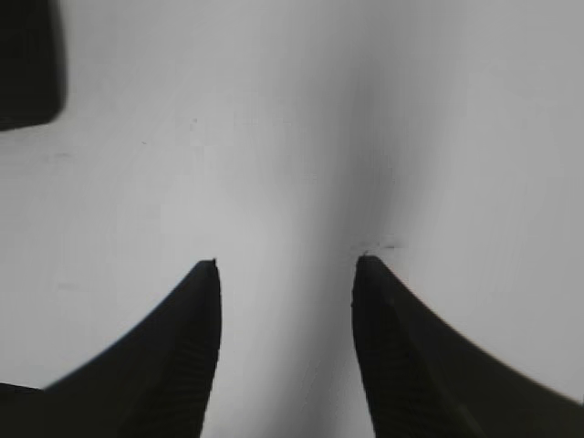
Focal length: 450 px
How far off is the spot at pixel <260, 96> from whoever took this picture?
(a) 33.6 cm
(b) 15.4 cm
(a)
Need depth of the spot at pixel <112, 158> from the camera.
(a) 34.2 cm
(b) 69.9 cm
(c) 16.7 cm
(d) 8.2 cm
(a)
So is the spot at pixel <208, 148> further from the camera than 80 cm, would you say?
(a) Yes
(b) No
(b)
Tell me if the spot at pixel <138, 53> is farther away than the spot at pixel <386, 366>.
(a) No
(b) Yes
(b)
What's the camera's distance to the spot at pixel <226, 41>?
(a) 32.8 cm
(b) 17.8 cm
(a)
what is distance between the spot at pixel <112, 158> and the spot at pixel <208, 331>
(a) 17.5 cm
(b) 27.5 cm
(b)
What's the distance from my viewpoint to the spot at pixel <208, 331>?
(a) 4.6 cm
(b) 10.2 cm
(b)
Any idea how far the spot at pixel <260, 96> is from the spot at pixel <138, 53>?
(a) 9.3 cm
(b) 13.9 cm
(a)
